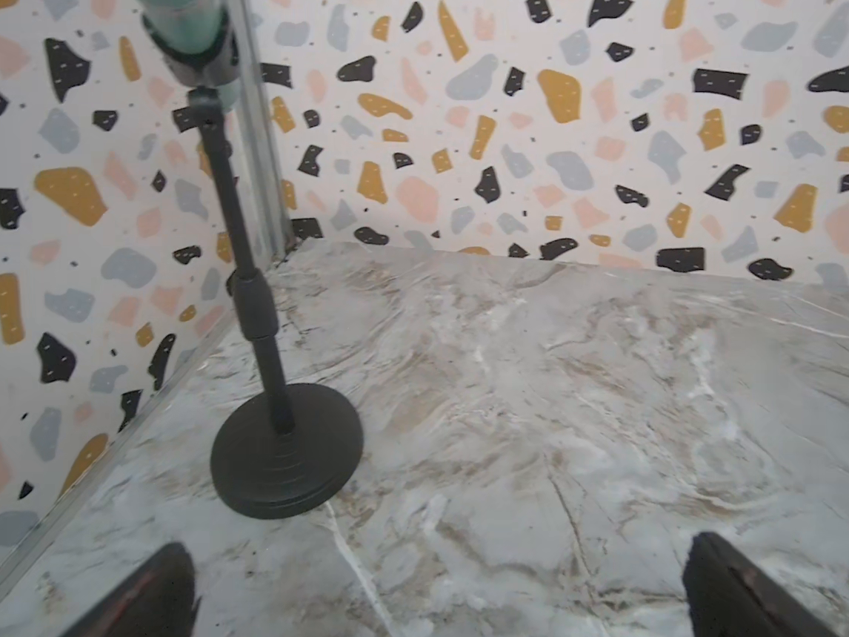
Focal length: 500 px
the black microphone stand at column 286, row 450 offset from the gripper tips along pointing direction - 8.6 inches
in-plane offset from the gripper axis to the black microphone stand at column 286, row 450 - Left: 4.3 inches and down: 7.0 inches
